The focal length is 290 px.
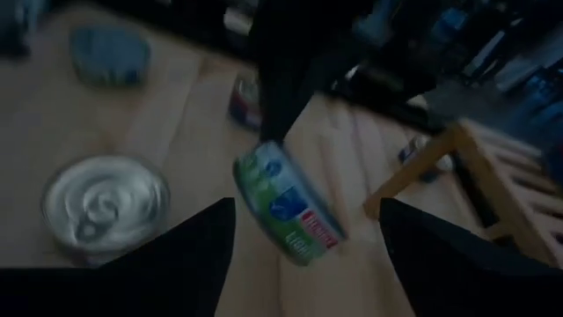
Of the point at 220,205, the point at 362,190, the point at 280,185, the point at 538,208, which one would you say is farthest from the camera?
the point at 362,190

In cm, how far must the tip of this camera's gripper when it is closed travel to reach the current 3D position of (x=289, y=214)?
4.4

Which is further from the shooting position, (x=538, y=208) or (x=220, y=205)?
(x=538, y=208)

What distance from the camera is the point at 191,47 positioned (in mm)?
470

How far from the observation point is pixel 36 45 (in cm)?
33.7

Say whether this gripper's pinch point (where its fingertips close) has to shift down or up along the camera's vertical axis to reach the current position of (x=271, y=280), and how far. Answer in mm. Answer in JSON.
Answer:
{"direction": "down", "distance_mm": 96}

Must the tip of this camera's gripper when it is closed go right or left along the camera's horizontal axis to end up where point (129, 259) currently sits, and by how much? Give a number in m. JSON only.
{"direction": "left", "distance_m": 0.043}

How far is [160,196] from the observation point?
23.5cm

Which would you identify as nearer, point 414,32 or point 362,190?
point 414,32

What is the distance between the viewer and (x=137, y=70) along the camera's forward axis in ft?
1.122

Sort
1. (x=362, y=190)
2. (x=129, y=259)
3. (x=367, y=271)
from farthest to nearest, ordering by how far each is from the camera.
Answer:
1. (x=362, y=190)
2. (x=367, y=271)
3. (x=129, y=259)

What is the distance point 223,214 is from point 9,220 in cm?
23.2

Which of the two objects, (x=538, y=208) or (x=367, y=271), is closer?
(x=538, y=208)

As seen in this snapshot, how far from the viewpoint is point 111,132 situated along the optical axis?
0.997ft

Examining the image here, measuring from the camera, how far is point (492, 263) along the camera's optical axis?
61mm

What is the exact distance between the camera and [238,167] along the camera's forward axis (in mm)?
165

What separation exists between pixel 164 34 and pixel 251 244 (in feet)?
1.223

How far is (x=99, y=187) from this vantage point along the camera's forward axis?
22.1 centimetres

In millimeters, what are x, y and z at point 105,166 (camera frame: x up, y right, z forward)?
(-6, -146, 231)

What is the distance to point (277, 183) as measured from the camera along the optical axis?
0.502 feet

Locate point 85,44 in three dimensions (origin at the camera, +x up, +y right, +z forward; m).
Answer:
(0.132, -0.228, 0.326)

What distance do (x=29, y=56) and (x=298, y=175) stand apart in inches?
14.22

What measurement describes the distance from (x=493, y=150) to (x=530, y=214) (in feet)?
0.243

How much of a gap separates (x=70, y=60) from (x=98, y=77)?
0.183 ft

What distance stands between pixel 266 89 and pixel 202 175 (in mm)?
177

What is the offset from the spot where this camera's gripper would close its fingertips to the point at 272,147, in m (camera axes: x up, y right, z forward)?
(0.026, -0.017, 0.056)

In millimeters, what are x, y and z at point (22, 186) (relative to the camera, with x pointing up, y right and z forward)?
(-22, -217, 235)
